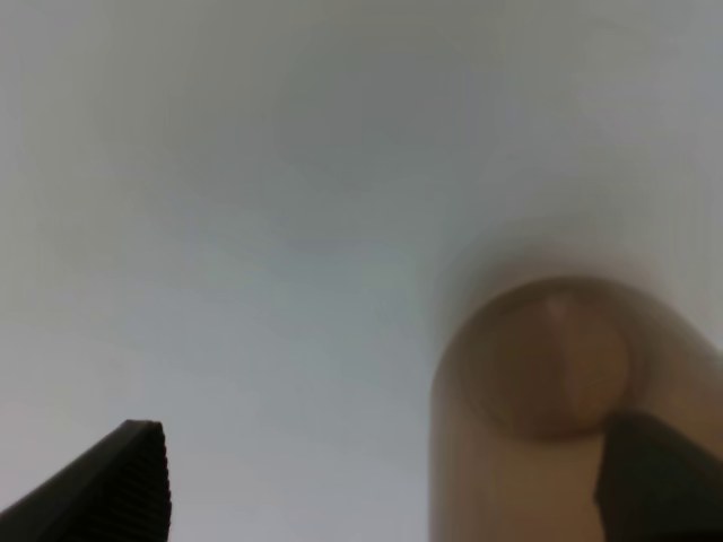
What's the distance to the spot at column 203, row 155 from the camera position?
6.7 inches
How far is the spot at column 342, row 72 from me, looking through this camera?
6.2 inches
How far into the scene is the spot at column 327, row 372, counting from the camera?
7.4 inches
